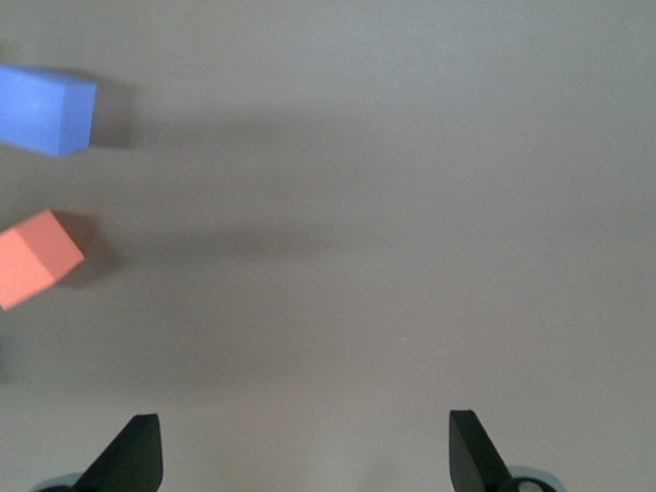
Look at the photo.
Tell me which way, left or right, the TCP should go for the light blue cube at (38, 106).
left

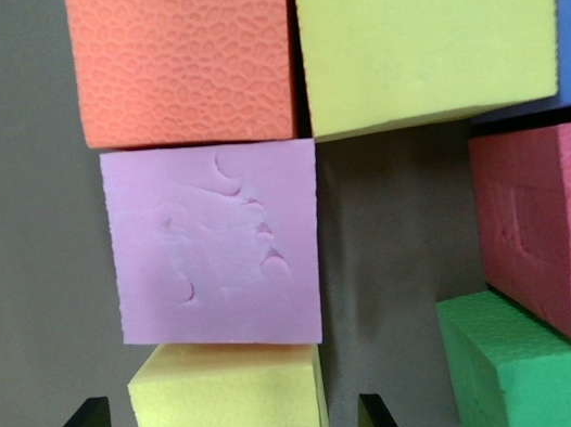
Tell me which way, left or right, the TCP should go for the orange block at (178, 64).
left

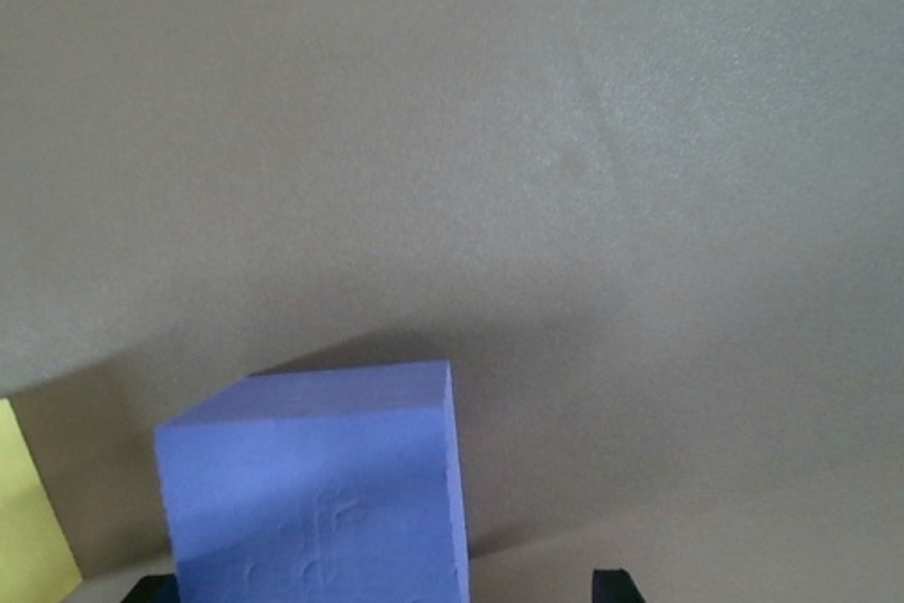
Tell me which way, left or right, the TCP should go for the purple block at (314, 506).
left

